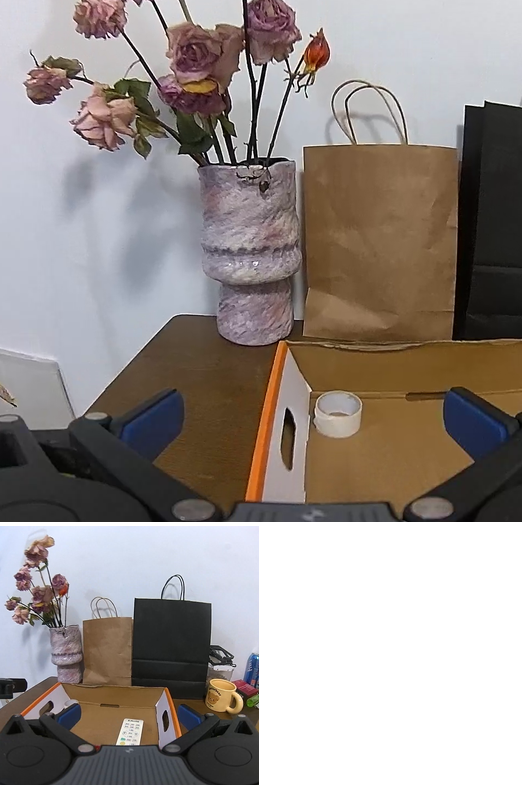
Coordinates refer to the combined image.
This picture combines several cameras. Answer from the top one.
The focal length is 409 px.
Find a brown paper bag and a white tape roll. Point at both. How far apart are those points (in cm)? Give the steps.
Brown paper bag: at (379, 241), depth ≈ 52.5 cm
White tape roll: at (337, 414), depth ≈ 37.4 cm
Gap across the image ≈ 19.1 cm
Depth gap = 52.5 − 37.4 = 15.1 cm
Distance = √(gap across the image² + depth gap²) = √(19.1² + 15.1²) = 24.3 cm
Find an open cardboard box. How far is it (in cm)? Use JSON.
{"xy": [425, 350], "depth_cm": 41.6}
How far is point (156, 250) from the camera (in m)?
0.65
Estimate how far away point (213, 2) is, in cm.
48.5
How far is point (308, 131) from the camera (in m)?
0.55
